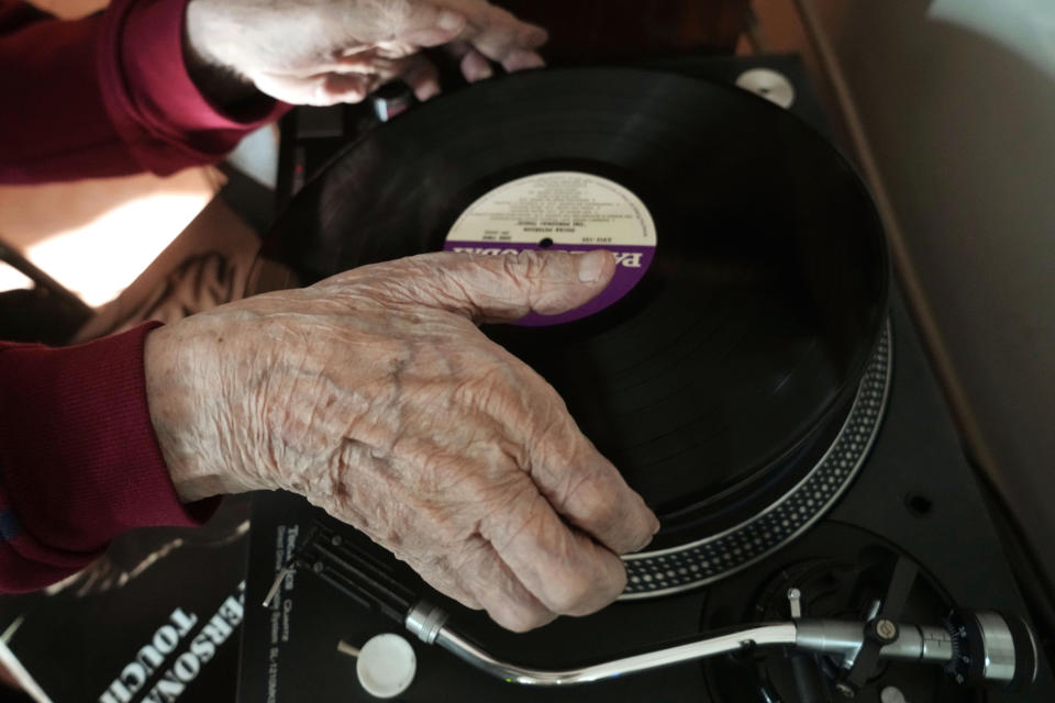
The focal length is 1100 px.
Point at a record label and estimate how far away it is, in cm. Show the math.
Position in the image: (562, 229)
Endpoints: (461, 215), (654, 242)
Span in pixels = √((654 − 461)² + (242 − 215)²) = 195 px
Real span ≈ 9.3 cm
Depth = focal length × real span / span in pixels = 1100 × 9.3 / 195 = 52.5 cm
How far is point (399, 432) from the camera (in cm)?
38.6
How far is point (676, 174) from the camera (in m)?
0.525
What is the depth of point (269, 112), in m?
0.619
